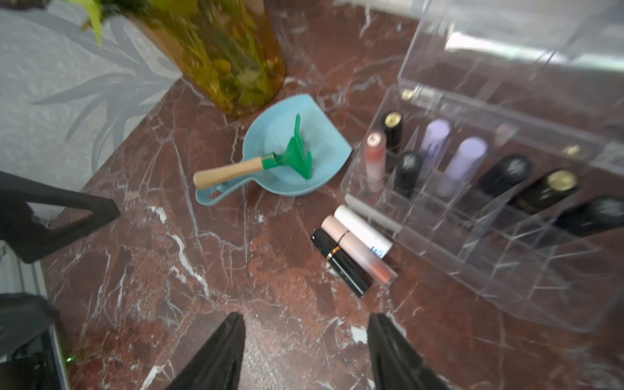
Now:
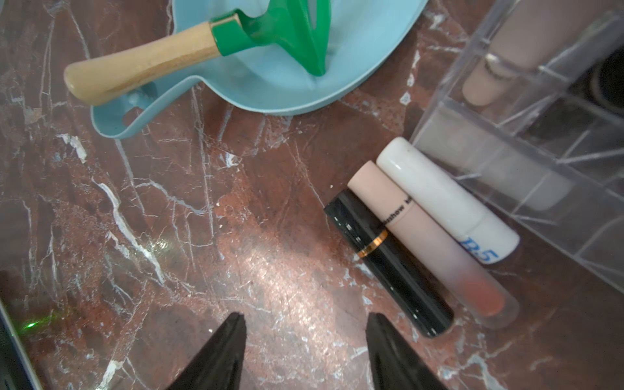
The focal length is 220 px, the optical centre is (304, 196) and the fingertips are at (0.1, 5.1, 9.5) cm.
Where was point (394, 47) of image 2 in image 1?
[340, 168]
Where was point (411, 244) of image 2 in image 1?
[350, 252]
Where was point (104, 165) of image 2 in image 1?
[178, 224]
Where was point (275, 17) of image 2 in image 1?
[288, 155]
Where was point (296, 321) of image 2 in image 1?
[294, 309]
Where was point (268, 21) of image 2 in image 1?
[285, 156]
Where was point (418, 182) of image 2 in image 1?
[350, 222]
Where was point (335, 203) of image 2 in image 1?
[315, 236]
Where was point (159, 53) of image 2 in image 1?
[236, 168]
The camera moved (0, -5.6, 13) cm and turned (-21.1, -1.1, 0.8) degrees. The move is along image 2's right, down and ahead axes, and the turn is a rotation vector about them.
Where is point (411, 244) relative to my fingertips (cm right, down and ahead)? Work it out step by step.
Match in image 1: (350, 252)
Lens distortion: small
Without the rotation = (350, 252) rotated by (21.1, 1.1, -0.8) degrees = (354, 169)
Disparity in y = 169 - 244 = -75 px
Pixels from centre = 169 - 196 = -27 px
Depth = (focal length · move down - pixels from centre · move ahead) / disparity = (220 · (-5.6) - (-27) · 13) / (-75) = (-1232 - (-351)) / (-75) = -881 / (-75) = 11.7 cm
Right of the camera ≈ 5.7 cm
Down from the camera ≈ 2.4 cm
From the fingertips = (right, down, depth) - fingertips = (5.7, 2.4, 11.7) - (0.1, 5.1, 9.5) = (5.6, -2.7, 2.2) cm
Between the fingers? no
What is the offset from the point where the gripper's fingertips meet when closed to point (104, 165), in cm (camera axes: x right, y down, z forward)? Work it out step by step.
Match in image 1: (178, 224)
Lens distortion: small
Without the rotation = (178, 224) rotated by (21.1, 1.1, -0.8) degrees = (181, 144)
Disparity in x = 181 - 104 = 77 px
Pixels from centre = 181 - 304 = -123 px
Depth = (focal length · move right - pixels from centre · move ahead) / disparity = (220 · 0 - (-123) · 13) / 77 = (0 - (-1599)) / 77 = 1599 / 77 = 20.8 cm
Right of the camera ≈ -19.0 cm
Down from the camera ≈ -2.7 cm
From the fingertips = (right, down, depth) - fingertips = (-19.0, -2.7, 20.8) - (0.1, 5.1, 9.5) = (-19.1, -7.8, 11.3) cm
Between the fingers? no
